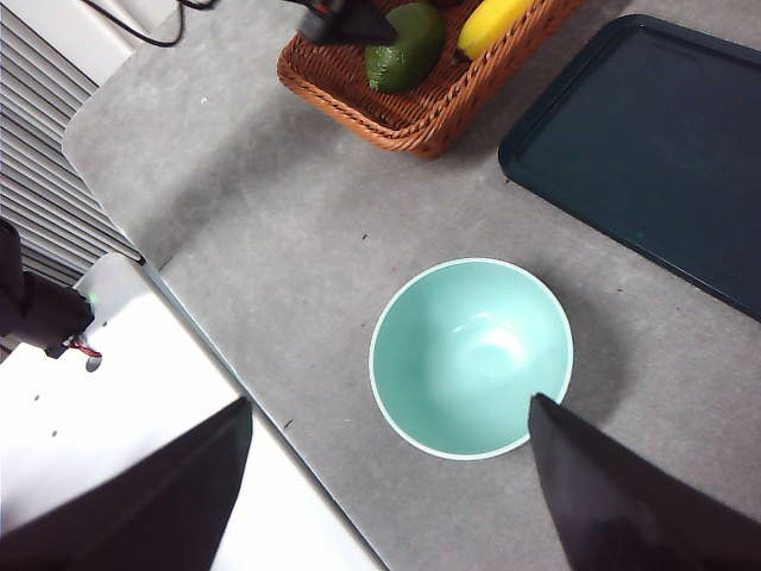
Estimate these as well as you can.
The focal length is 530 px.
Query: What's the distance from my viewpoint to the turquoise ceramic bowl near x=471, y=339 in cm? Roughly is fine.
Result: ~36 cm
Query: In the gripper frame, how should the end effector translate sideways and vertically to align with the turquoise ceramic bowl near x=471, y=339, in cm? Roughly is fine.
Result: right: 5 cm, down: 9 cm
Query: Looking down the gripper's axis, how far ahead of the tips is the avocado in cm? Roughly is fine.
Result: ~37 cm
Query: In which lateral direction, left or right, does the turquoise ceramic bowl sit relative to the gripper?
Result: right
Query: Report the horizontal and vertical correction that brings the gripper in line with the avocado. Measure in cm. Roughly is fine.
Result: right: 1 cm, up: 8 cm
